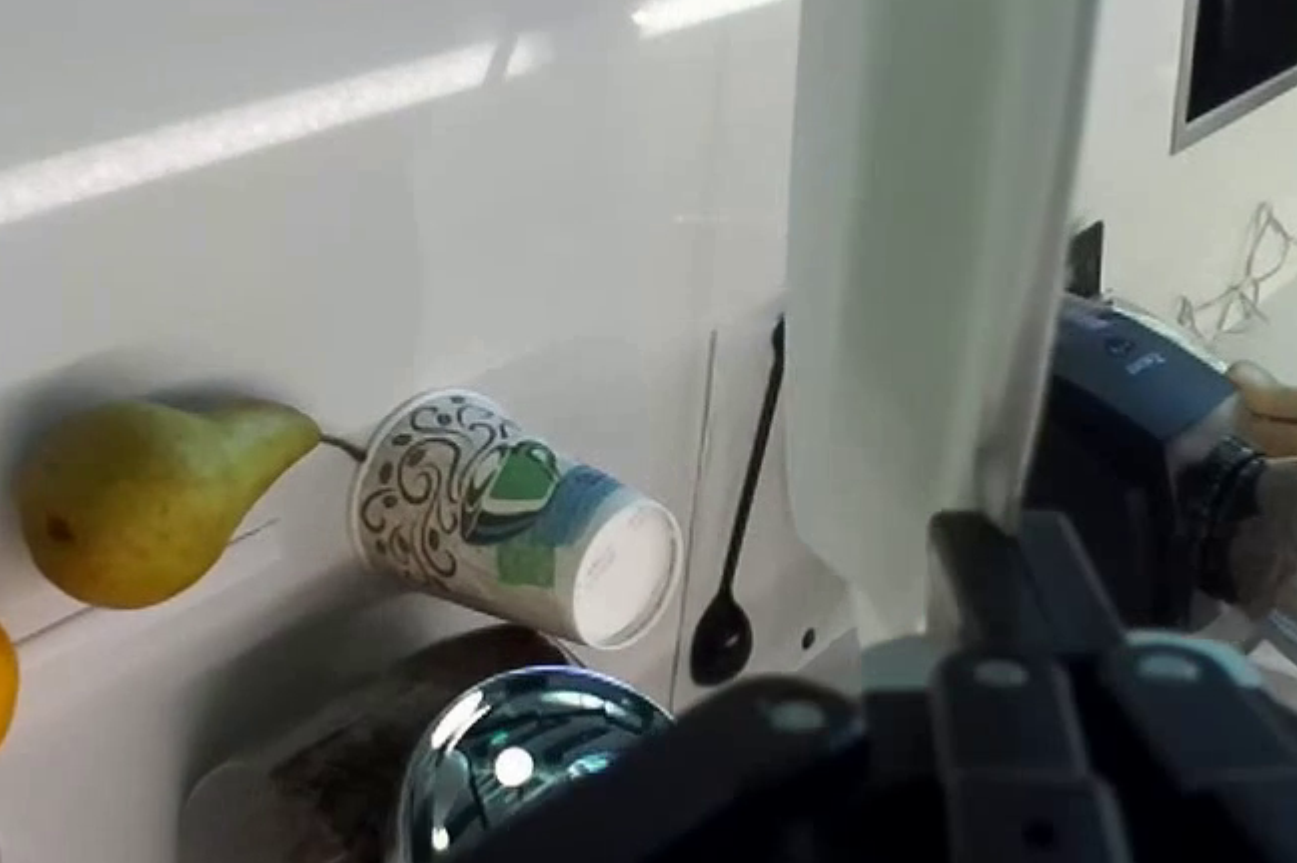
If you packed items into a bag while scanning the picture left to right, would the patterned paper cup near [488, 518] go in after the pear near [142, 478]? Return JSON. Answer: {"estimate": "yes"}
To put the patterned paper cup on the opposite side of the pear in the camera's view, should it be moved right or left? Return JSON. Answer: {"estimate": "left"}
